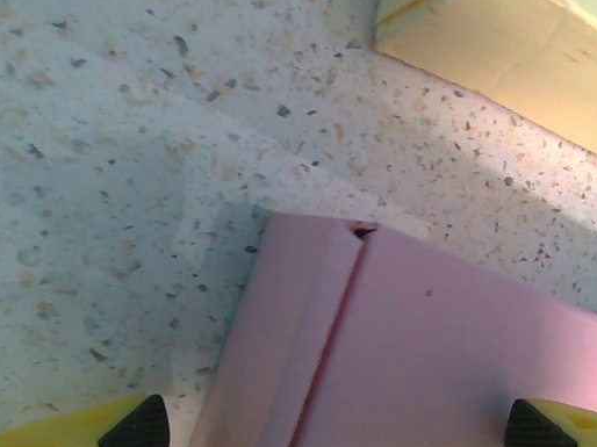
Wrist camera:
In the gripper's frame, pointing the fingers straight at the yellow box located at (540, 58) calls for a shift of 1.8 inches to the right and 2.6 inches up.
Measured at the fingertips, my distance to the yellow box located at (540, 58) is 3.6 inches.
